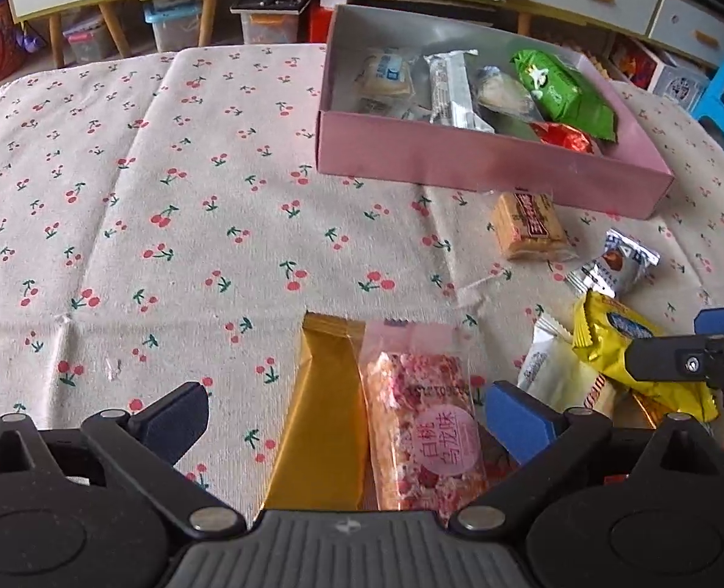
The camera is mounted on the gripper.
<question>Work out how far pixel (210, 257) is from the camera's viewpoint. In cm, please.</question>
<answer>22.8 centimeters.</answer>
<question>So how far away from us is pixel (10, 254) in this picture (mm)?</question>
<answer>215 millimeters.</answer>
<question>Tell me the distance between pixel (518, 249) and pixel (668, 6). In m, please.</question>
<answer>1.318 meters.</answer>
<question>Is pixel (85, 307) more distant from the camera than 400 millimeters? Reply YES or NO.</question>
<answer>NO.</answer>
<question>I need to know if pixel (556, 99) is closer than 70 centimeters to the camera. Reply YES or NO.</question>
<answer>YES.</answer>
